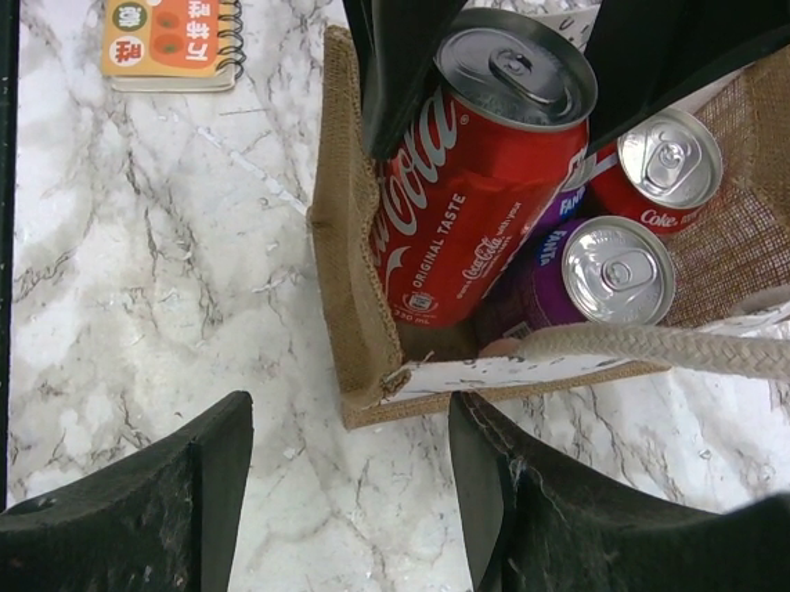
- How far is the purple Fanta can located at (569, 204) beyond where the jaws currently end, along the gripper axis? (in millimetres)
- 123 millimeters
- What lateral correction lines the TCP up with the red Coca-Cola can located at (498, 139)? (in millimetres)
- right: 42 millimeters
- How big is the sideways gap from the hand to the beverage located at (660, 172), and which way? (in millimetres)
- right: 142 millimeters
- Distance, please: fingertips to the canvas bag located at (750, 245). (in millimetres)
- 222 millimeters
